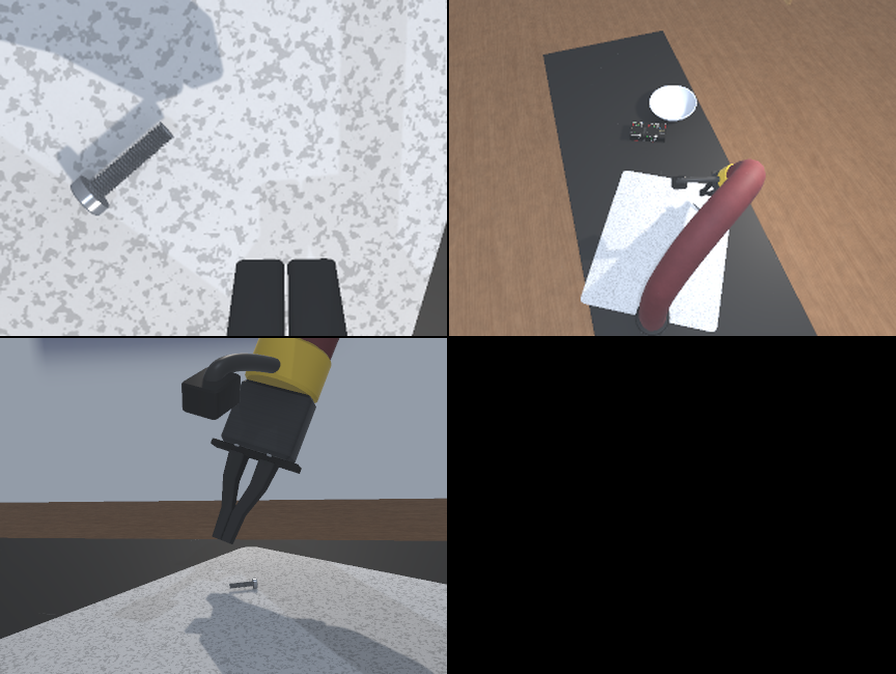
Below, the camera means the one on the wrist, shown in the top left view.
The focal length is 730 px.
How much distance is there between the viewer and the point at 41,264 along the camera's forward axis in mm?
174

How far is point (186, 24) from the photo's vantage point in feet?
0.537

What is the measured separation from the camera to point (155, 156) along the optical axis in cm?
17.2

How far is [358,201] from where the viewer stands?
0.186 metres

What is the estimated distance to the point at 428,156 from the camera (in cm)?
18.6

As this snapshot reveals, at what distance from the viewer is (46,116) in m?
0.164

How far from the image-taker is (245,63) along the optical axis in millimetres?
169
